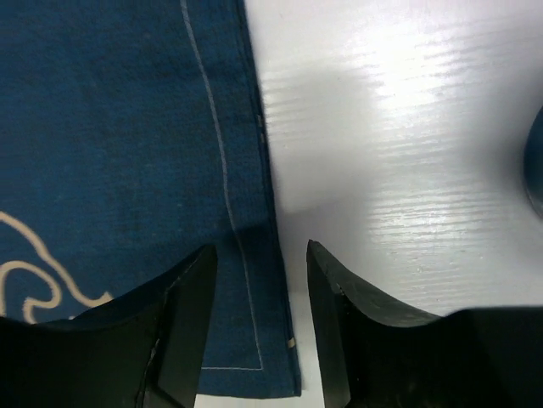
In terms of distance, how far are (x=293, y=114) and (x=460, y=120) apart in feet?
0.228

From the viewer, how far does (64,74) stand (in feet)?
0.519

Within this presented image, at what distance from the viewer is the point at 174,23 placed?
144 mm

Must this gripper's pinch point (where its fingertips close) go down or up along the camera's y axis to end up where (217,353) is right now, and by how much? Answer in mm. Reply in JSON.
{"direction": "down", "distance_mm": 64}

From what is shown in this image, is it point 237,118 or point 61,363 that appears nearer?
point 61,363

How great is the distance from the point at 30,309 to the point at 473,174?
0.256m

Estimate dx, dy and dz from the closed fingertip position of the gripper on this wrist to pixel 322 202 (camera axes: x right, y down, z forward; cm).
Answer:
(2.8, -2.1, 0.8)

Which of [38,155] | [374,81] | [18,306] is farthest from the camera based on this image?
[18,306]

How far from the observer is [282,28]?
0.139 meters

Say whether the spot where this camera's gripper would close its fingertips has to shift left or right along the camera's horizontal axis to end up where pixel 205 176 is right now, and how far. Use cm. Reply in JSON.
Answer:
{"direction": "left", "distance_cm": 2.7}

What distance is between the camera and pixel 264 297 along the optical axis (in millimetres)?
174

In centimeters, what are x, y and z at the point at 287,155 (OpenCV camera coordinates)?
(0.6, -2.3, 15.3)

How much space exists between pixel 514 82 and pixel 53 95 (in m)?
0.206

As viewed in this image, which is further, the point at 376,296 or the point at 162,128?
the point at 162,128

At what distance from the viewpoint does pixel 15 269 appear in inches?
7.77

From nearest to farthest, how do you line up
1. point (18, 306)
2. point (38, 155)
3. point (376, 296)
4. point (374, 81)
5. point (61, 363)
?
point (61, 363) → point (376, 296) → point (374, 81) → point (38, 155) → point (18, 306)

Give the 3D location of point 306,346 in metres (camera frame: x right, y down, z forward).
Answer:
(0.018, 0.076, 0.181)

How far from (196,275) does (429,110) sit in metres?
0.114

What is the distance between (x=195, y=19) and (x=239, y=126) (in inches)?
1.89

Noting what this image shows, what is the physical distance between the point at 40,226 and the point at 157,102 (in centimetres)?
10.1

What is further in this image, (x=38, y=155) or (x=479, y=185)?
(x=38, y=155)

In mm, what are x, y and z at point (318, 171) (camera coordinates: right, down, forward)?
(21, -16, 153)

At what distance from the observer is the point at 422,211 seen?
0.151m

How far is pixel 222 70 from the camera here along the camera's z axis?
14.6cm

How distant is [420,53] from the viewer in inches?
5.26

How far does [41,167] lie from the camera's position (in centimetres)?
17.5

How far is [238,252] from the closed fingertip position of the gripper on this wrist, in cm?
2.4
